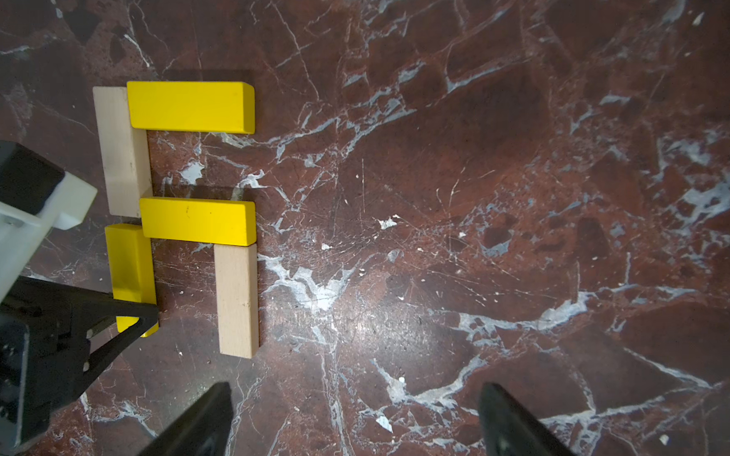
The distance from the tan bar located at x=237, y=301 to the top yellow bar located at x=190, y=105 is 138 millimetres.
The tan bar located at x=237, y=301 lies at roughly 217 millimetres from the camera.
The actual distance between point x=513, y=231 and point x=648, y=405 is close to 152 millimetres.
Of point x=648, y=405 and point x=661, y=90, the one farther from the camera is point x=648, y=405.
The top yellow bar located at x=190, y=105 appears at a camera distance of 192 millimetres.
